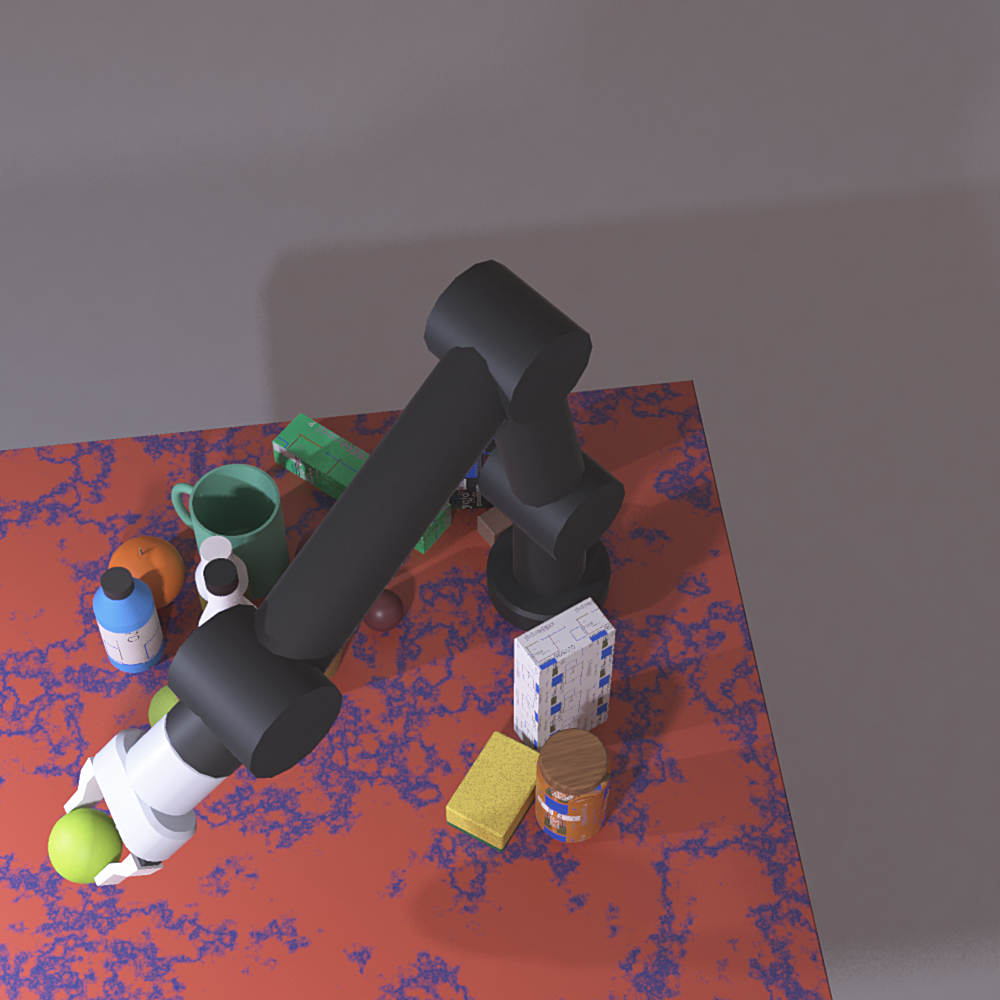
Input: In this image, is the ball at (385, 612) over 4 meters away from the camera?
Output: no
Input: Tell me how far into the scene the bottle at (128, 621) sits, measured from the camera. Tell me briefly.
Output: Around 1.97 meters.
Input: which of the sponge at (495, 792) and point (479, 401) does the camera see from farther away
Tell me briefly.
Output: The more distant is the sponge at (495, 792).
